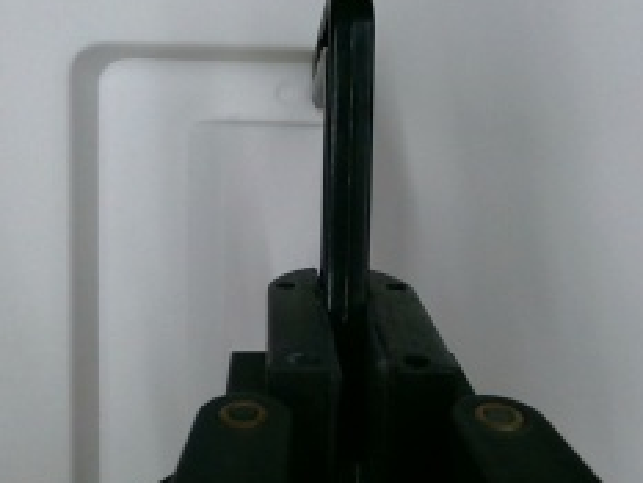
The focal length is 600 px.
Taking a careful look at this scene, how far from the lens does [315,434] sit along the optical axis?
0.071 m

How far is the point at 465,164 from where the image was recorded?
137 mm

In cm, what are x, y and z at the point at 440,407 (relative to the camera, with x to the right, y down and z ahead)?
(1.4, 2.0, 7.2)

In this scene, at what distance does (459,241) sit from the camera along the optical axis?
14.0cm

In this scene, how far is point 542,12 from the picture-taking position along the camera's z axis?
0.134m

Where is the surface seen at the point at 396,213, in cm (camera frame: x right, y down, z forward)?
(1.6, -0.6, 13.6)

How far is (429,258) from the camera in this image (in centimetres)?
14.0

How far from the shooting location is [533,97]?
136 millimetres

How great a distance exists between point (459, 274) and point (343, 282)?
0.209ft

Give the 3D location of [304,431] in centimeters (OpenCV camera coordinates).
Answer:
(-0.2, 2.3, 7.1)

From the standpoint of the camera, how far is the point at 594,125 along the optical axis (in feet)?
0.458

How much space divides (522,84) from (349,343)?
0.080 meters

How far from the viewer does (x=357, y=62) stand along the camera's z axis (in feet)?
0.269

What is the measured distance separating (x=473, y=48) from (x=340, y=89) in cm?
6.2

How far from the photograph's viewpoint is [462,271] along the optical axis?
141 mm

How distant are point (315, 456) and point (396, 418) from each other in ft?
0.035
